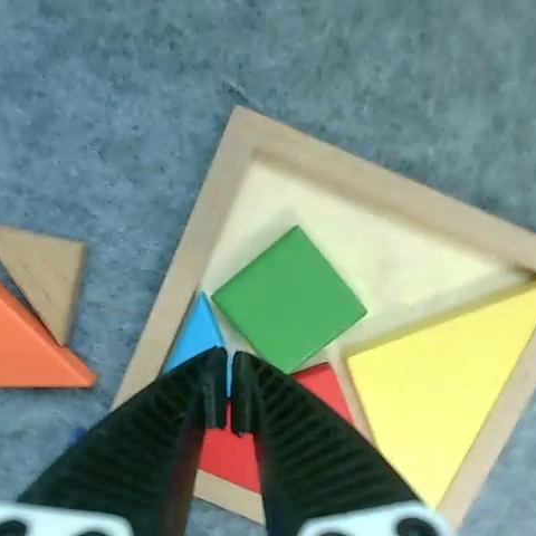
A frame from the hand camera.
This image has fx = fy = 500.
### Where would you grab the yellow triangle near x=430, y=384, its right or left side, to pull it in toward the middle of the image?
a. right
b. left
b

### Sweeping your gaze from the left side of the picture, which of the green square or the yellow triangle near x=430, y=384 would you notice earlier?
a. the green square
b. the yellow triangle
a

### Which of the green square or the yellow triangle near x=430, y=384 survives longer if the picture is cropped upward from its bottom?
a. the yellow triangle
b. the green square
b

### Would the green square have to shift left in the image to move horizontally toward the light-blue triangle near x=199, y=334?
a. yes
b. no
a

